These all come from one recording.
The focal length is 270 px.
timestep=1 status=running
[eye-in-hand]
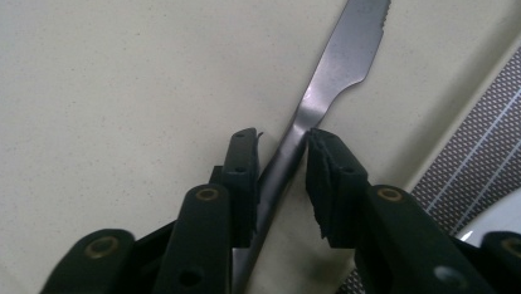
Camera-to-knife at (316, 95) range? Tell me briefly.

The knife at (316, 95) is at a depth of 11.3 cm.

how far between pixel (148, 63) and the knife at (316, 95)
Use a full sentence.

The direct distance between pixel (148, 63) and the knife at (316, 95) works out to 7.3 cm.

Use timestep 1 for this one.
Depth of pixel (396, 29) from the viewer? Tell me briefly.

Judging by eye, pixel (396, 29) is 12.0 cm from the camera.

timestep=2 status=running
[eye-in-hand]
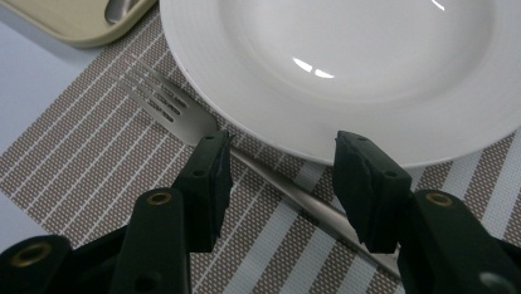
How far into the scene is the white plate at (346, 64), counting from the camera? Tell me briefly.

The depth of the white plate at (346, 64) is 16.5 cm.

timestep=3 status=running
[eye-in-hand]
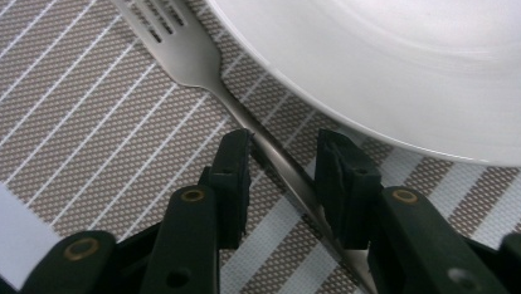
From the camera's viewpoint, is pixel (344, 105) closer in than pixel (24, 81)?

yes

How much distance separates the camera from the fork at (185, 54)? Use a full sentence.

Seen from the camera, the fork at (185, 54) lies at a depth of 11.3 cm.

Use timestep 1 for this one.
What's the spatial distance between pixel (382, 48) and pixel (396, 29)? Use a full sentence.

The segment joining pixel (382, 48) and pixel (396, 29) has a length of 1.1 cm.

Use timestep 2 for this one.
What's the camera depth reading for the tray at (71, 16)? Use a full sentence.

The estimated depth of the tray at (71, 16) from the camera is 18.6 cm.

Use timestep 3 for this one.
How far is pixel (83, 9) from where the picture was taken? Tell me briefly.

The camera is separated from pixel (83, 9) by 11.5 cm.

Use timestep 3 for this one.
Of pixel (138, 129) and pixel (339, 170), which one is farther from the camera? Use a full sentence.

Of pixel (339, 170) and pixel (138, 129), the camera is farther from pixel (138, 129).

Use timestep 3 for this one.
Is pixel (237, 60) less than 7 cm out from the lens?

no

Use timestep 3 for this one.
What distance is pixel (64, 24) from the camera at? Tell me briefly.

The z-distance from the camera to pixel (64, 24) is 11.4 cm.

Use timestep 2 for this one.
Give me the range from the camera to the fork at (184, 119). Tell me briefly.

The scene depth at the fork at (184, 119) is 16.2 cm.

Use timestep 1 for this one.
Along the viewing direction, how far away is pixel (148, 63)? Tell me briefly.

In camera coordinates, pixel (148, 63) has a depth of 11.8 cm.

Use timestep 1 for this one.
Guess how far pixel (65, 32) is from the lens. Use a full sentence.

Relative to the camera, pixel (65, 32) sits at a depth of 12.1 cm.

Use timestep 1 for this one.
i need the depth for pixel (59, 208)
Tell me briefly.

Pixel (59, 208) appears at a camera distance of 10.9 cm.

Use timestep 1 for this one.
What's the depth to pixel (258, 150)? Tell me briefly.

Pixel (258, 150) lies at roughly 11.1 cm from the camera.

